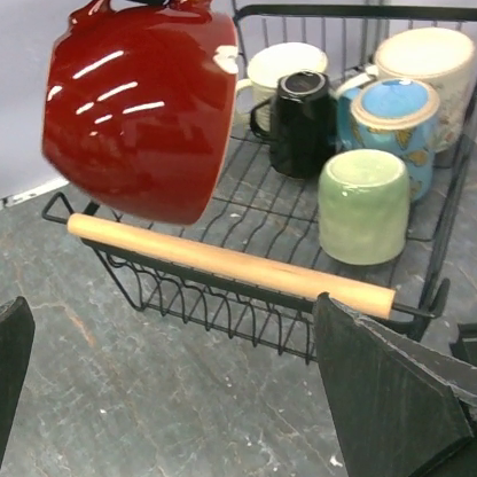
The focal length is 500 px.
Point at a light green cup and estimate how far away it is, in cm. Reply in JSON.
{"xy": [362, 187], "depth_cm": 45.4}
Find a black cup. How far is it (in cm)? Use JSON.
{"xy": [302, 133], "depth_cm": 57.5}
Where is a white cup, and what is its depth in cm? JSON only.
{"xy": [284, 59], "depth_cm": 62.8}
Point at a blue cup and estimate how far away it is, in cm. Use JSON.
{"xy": [386, 110], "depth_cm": 49.1}
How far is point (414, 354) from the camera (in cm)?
9.7
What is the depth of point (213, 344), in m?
0.527
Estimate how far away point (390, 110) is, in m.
0.489
